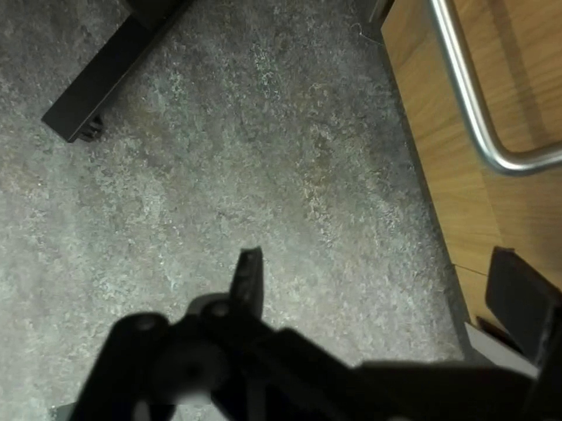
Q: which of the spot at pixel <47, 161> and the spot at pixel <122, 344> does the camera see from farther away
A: the spot at pixel <47, 161>
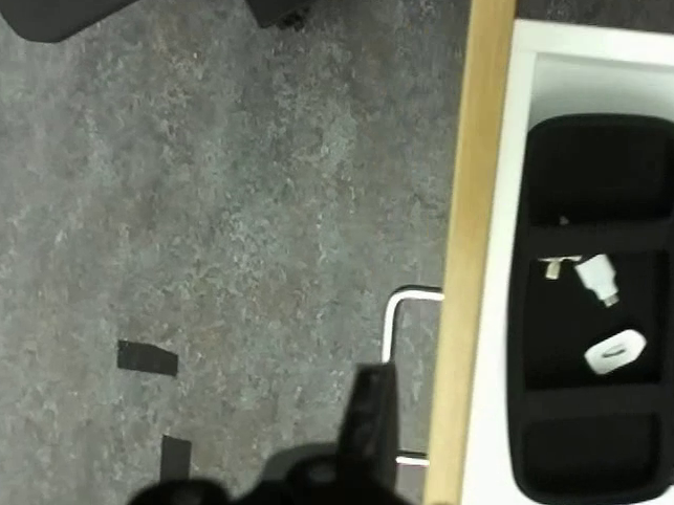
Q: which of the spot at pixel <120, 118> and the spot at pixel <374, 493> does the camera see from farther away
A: the spot at pixel <120, 118>
